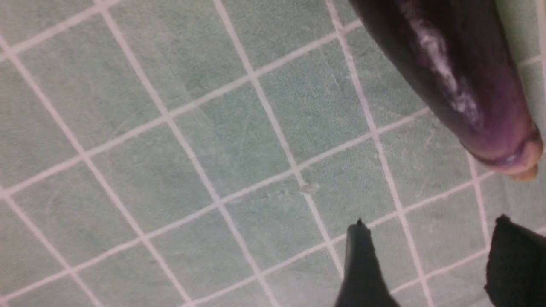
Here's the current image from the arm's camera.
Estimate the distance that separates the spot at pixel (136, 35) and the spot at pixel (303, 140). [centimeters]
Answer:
About 8.3 cm
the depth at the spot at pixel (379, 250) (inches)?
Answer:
About 8.3 in
